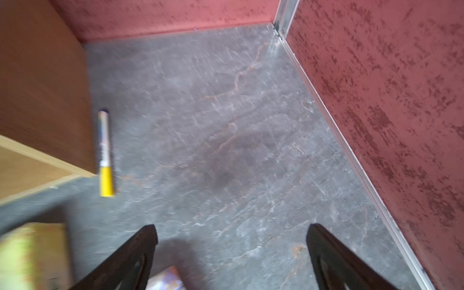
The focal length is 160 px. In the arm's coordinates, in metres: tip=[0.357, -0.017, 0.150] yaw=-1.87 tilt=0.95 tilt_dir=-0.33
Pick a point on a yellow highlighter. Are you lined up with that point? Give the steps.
Yellow highlighter: at (105, 164)
Spot straight below the gripper: (224, 234)
Error right in the picture ≈ -0.173 m
Error up in the picture ≈ 0.080 m
Picture right, in the arm's axes = (cos(yaw), sin(yaw)) = (cos(-1.87), sin(-1.87)) = (-0.295, -0.956)
Picture up, in the arm's axes = (-sin(yaw), cos(yaw)) = (0.956, -0.295)
Move = error right * picture right + error up * picture up = -0.173 * (-0.295, -0.956) + 0.080 * (0.956, -0.295) = (0.128, 0.142) m
Goal = tip + move = (0.357, -0.017) + (0.128, 0.142) = (0.485, 0.125) m
Distance to move = sqrt(0.128^2 + 0.142^2) = 0.191 m
Lined up (within 0.02 m)? 0.191 >= 0.02, so no
